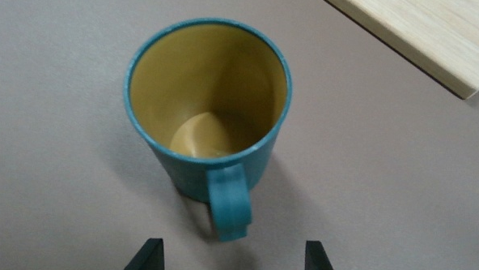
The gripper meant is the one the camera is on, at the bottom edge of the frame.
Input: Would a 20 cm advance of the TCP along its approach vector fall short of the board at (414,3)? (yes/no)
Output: No
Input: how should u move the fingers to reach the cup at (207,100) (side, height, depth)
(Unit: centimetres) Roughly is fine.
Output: 3 to the left, 9 up and 8 forward
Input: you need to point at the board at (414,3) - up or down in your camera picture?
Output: up
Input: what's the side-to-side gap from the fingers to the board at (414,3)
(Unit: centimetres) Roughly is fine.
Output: 17 to the right
